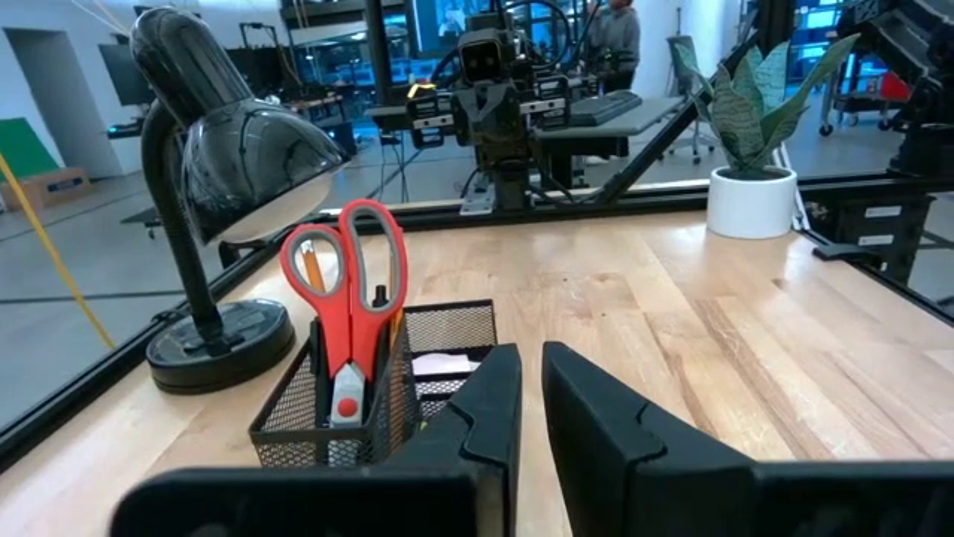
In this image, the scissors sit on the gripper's left.
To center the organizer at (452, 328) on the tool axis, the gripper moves 3.6 centimetres left and 13.2 centimetres down.
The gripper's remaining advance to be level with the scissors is 14.2 centimetres.
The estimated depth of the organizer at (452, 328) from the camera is 41.8 centimetres.
